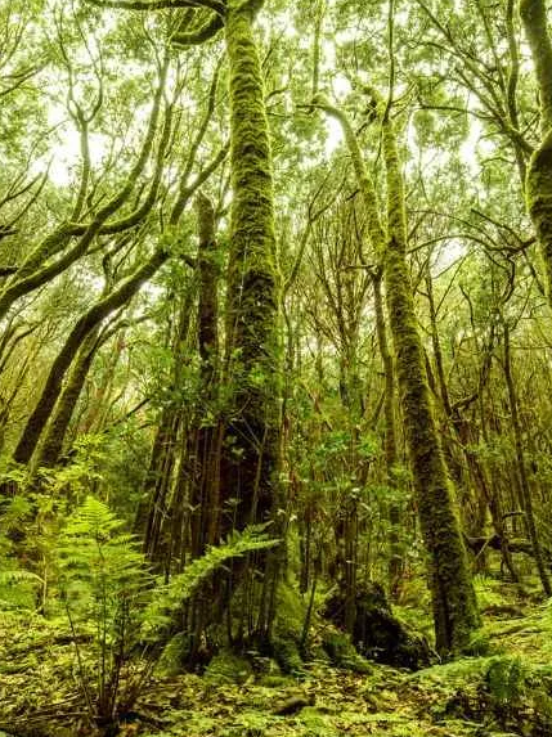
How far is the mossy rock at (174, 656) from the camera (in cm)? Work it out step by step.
Opposite edges: (184, 632), (172, 674)
True size ≈ 28.7 cm
Size in pixels = √((184 - 172)² + (674 - 632)²) = 44 px
Focal length ≈ 560 px
Depth = focal length · true size / size in pixels = 560 · 28.7 / 44 = 365.3 cm
